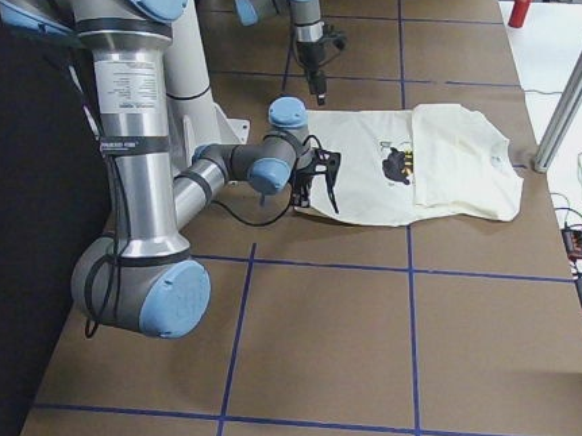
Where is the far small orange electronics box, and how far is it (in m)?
(574, 239), 1.381 m
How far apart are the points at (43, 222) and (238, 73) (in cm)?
89.5
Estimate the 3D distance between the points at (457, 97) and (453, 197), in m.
0.490
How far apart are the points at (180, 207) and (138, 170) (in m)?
0.256
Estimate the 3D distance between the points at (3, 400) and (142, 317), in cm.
55.5
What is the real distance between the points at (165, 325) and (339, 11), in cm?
172.2
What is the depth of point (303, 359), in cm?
109.7
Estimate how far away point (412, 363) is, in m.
1.092
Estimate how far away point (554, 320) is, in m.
1.156
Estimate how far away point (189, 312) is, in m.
0.727
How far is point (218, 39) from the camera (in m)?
1.833
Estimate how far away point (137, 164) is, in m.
0.651
